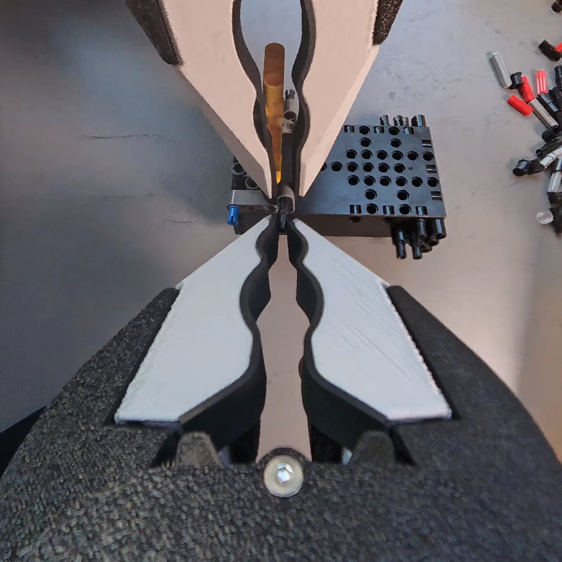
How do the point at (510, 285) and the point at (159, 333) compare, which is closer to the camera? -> point at (159, 333)
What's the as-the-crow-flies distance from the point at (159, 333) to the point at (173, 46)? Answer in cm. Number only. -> 8.3
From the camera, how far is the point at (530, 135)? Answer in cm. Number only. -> 20.7
